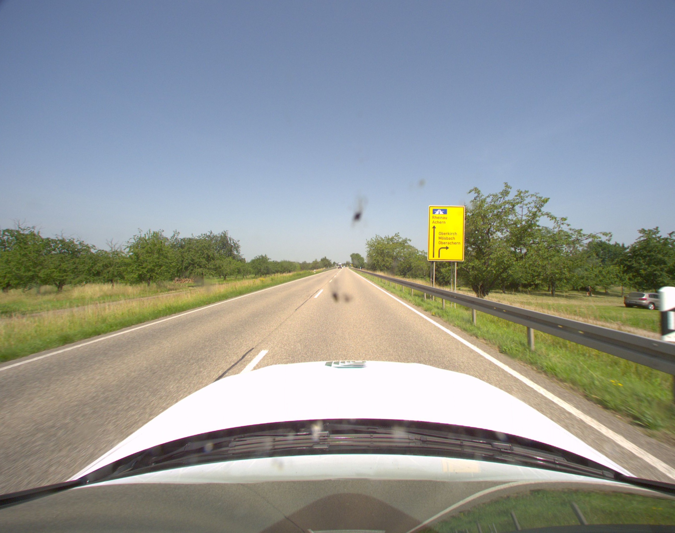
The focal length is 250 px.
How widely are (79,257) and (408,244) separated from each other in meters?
48.2

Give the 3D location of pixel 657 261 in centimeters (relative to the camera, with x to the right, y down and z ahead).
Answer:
(4106, -44, 3286)

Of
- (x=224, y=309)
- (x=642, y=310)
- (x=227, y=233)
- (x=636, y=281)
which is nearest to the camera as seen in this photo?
(x=224, y=309)

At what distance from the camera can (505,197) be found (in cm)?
1428

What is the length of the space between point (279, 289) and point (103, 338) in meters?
12.0

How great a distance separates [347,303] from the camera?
411 inches

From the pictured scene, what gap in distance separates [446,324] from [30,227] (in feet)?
176

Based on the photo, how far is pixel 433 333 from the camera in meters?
5.71

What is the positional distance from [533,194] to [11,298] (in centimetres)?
4015

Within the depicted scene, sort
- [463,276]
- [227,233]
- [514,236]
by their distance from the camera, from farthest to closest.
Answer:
[227,233], [463,276], [514,236]

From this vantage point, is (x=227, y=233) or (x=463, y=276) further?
(x=227, y=233)

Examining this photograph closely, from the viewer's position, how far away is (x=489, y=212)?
44.2ft

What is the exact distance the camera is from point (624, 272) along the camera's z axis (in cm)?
3567

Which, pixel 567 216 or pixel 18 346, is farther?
pixel 567 216

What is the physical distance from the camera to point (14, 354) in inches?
172

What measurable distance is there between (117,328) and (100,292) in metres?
24.9

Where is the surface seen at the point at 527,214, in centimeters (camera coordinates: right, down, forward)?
(816, -219, 1111)

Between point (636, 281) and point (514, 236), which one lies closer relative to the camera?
point (514, 236)

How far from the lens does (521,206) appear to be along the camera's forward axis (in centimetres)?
1249

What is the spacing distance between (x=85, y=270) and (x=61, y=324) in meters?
39.4

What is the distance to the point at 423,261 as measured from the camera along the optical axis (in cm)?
3782

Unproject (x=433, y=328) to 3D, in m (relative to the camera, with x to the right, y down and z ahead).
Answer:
(2.18, 1.51, 6.04)

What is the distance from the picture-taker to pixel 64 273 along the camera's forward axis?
28.9 m
